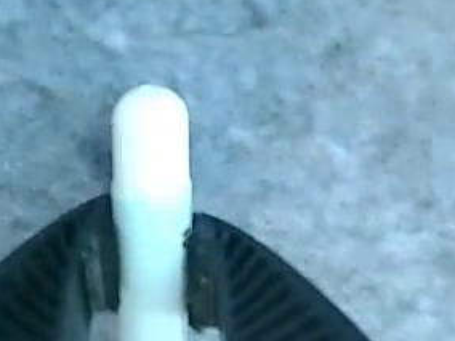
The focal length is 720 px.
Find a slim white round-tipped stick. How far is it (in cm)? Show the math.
Pixel: (148, 159)
Endpoints: (120, 276), (185, 276)
Apparent span = 185 - 120 = 65 px
Real span ~ 1.1 cm
Distance from the camera = focal length * real span / apparent span = 720 * 1.1 / 65 = 12.2 cm
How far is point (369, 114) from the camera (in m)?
0.14
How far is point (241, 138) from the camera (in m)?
0.14
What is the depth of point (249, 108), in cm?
13.4
